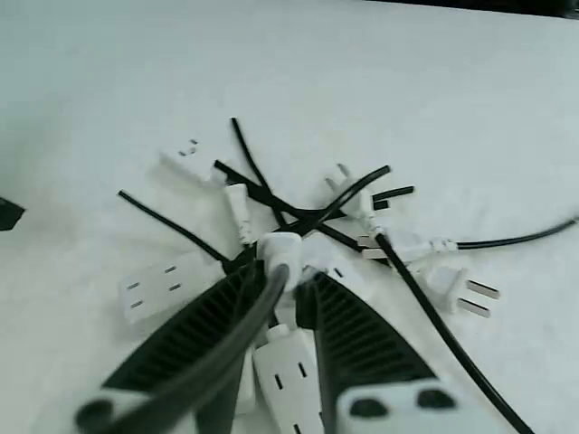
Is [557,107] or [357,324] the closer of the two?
[357,324]

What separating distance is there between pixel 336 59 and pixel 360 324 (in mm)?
293

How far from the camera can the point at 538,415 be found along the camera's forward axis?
0.181 meters

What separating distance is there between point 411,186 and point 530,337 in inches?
4.08

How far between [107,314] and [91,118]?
17.9cm

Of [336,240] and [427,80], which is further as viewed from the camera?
[427,80]

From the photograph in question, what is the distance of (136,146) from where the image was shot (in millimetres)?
307

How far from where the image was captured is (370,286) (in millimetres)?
223

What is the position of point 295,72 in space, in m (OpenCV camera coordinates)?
(-0.002, -0.121, 0.342)

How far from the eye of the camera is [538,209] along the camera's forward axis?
0.242 meters

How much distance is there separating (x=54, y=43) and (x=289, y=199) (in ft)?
1.058

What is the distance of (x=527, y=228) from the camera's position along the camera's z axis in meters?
0.235

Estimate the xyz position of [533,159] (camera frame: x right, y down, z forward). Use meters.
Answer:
(0.152, -0.037, 0.264)

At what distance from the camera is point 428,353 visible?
20.0cm

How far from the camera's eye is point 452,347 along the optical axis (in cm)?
19.0

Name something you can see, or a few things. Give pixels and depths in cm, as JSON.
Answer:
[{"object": "stubby plug", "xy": [279, 247], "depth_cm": 13.3}, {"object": "outlet block", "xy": [289, 381], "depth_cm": 18.0}, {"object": "flat plug", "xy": [457, 291], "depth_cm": 21.3}]

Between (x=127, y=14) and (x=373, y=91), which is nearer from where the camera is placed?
(x=373, y=91)

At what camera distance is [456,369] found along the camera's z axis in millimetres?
195
